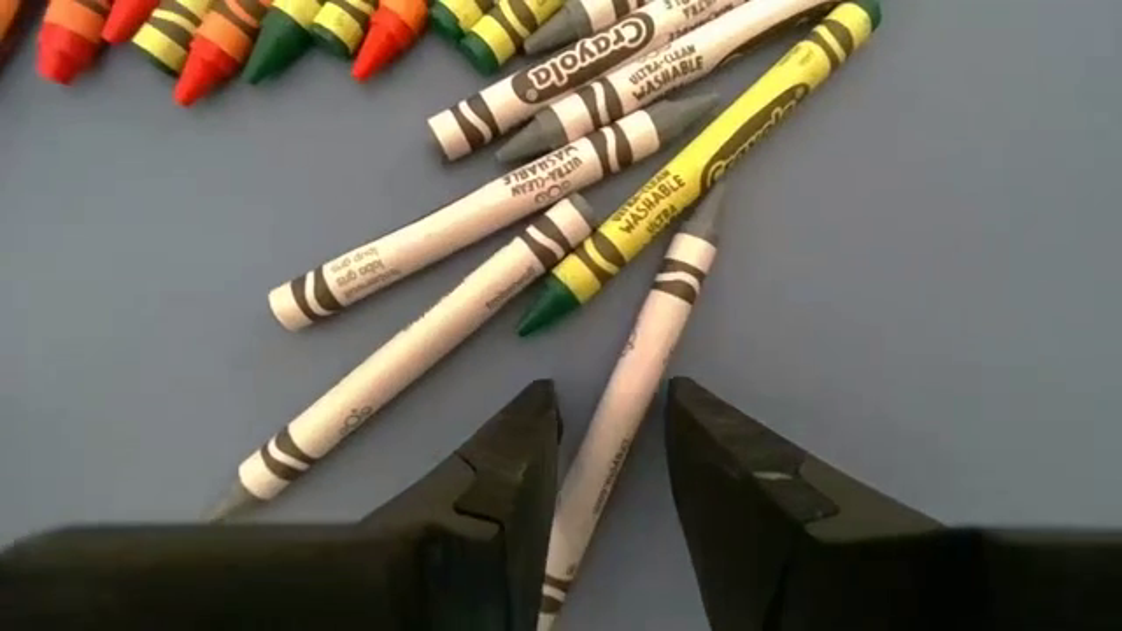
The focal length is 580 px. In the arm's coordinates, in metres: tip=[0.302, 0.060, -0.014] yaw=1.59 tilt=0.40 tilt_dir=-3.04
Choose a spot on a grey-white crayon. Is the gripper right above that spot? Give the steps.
Grey-white crayon: at (637, 372)
Going straight down, the gripper lands at: (617, 410)
Offset right in the picture ~ 0.003 m
Offset up in the picture ~ 0.008 m
Picture right, in the arm's axes = (cos(yaw), sin(yaw)) = (cos(1.59), sin(1.59)) = (-0.019, 1.000)
Picture up, in the arm's axes = (-sin(yaw), cos(yaw)) = (-1.000, -0.019)
Move = offset right * picture right + offset up * picture up = 0.003 * (-0.019, 1.000) + 0.008 * (-1.000, -0.019) = (-0.008, 0.003) m
New position = tip + move = (0.302, 0.060) + (-0.008, 0.003) = (0.294, 0.063) m
Length of the move = sqrt((-0.008)**2 + 0.003**2) = 0.009 m
Lined up (within 0.02 m)? 0.009 < 0.02, so yes
